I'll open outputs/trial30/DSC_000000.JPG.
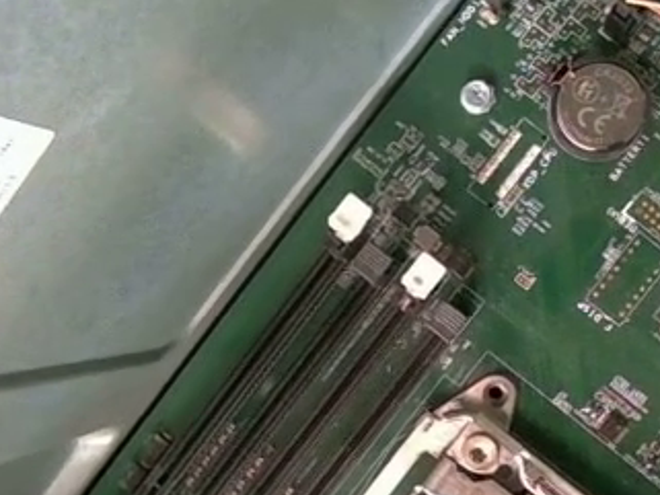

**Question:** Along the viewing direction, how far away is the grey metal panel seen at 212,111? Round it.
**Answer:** approx. 5 inches

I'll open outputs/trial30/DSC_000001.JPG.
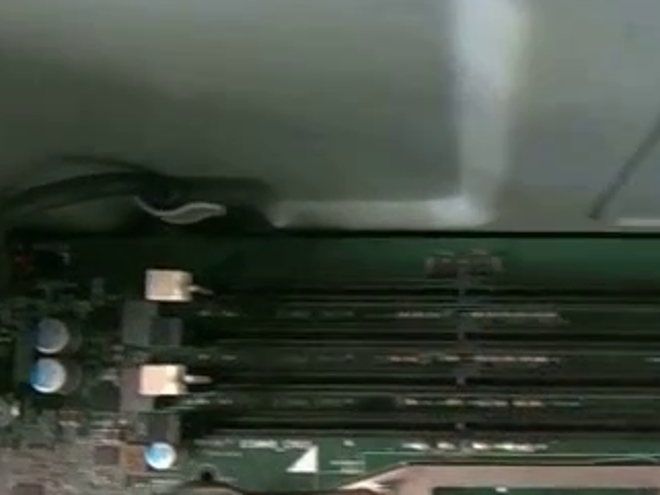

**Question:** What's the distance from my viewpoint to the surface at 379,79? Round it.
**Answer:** approx. 4 inches

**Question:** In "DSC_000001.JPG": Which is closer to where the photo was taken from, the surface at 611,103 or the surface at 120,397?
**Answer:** the surface at 611,103

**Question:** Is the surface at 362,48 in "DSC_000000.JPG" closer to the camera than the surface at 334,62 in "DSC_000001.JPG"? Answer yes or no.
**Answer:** no

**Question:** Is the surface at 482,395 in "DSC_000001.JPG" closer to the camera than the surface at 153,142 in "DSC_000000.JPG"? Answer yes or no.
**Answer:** no

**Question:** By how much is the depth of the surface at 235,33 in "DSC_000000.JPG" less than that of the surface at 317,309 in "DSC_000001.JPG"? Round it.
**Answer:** 3 inches

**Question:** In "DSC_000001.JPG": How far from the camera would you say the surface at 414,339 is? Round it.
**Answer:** approx. 7 inches

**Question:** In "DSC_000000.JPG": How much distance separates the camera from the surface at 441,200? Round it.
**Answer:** approx. 8 inches

